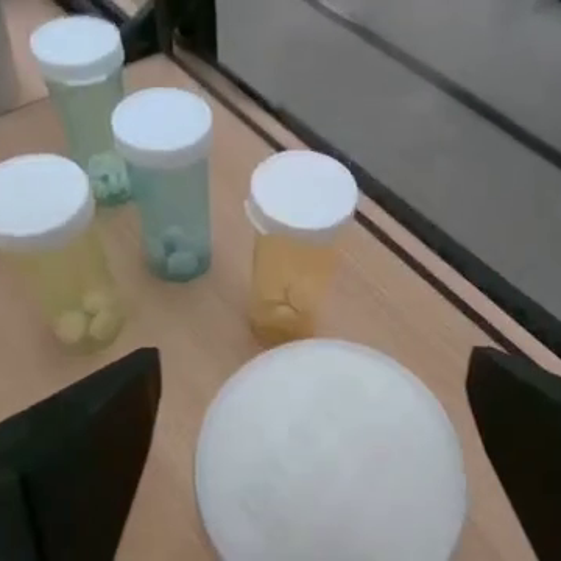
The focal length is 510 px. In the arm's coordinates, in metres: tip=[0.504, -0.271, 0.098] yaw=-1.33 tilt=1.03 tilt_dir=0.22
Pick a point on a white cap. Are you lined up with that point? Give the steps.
White cap: at (161, 117)
Going straight down, the gripper lands at: (318, 366)
Offset right in the picture ≈ -0.040 m
Offset up in the picture ≈ 0.064 m
Picture right, in the arm's axes = (cos(yaw), sin(yaw)) = (cos(-1.33), sin(-1.33)) = (0.238, -0.971)
Picture up, in the arm's axes = (-sin(yaw), cos(yaw)) = (0.971, 0.238)
Move = offset right × picture right + offset up × picture up = -0.040 × (0.238, -0.971) + 0.064 × (0.971, 0.238) = (0.053, 0.054) m
Target = tip + move = (0.504, -0.271) + (0.053, 0.054) = (0.557, -0.217) m
Distance to move = √(0.053² + 0.054²) = 0.076 m
Lined up (within 0.02 m)? 0.076 ≥ 0.02, so no
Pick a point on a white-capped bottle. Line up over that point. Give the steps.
White-capped bottle: at (33, 201)
Going straight down, the gripper lands at: (318, 366)
Offset right in the picture ≈ -0.065 m
Offset up in the picture ≈ 0.032 m
Picture right, in the arm's axes = (cos(yaw), sin(yaw)) = (cos(-1.33), sin(-1.33)) = (0.238, -0.971)
Picture up, in the arm's axes = (-sin(yaw), cos(yaw)) = (0.971, 0.238)
Move = offset right × picture right + offset up × picture up = -0.065 × (0.238, -0.971) + 0.032 × (0.971, 0.238) = (0.016, 0.071) m
Target = tip + move = (0.504, -0.271) + (0.016, 0.071) = (0.520, -0.200) m
Distance to move = √(0.016² + 0.071²) = 0.073 m
Already lined up (within 0.02 m)? 0.073 ≥ 0.02, so no
